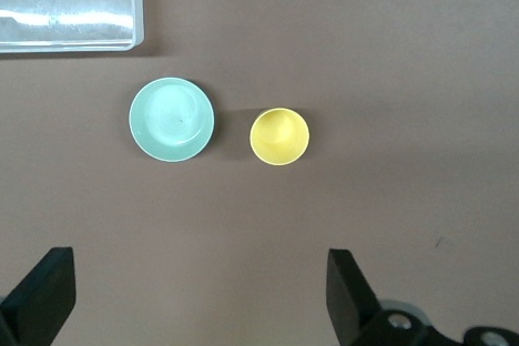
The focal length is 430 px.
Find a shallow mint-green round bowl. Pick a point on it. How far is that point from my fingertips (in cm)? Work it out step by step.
Where the fingertips would meet: pixel (200, 274), depth: about 16.4 cm
Shallow mint-green round bowl: pixel (171, 120), depth: about 64.4 cm
Forward = object depth - fingertip depth = 64.4 - 16.4 = 48.0 cm
Right of the fingertips: about -7.4 cm
Down from the fingertips: about -5.0 cm
Straight-line distance = sqrt(forward^2 + right^2 + down^2) = sqrt(48.0^2 + (-7.4)^2 + (-5.0)^2) = 48.8 cm
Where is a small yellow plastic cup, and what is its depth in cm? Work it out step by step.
Pixel: (280, 134)
Edge pixels: (250, 136), (309, 136)
Size in pixels = 309 - 250 = 59 px
True size: about 7.9 cm
Depth = focal length * true size / size in pixels = 430 * 7.9 / 59 = 57.6 cm
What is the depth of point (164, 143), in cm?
63.9
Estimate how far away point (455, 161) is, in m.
0.649
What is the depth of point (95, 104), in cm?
64.3
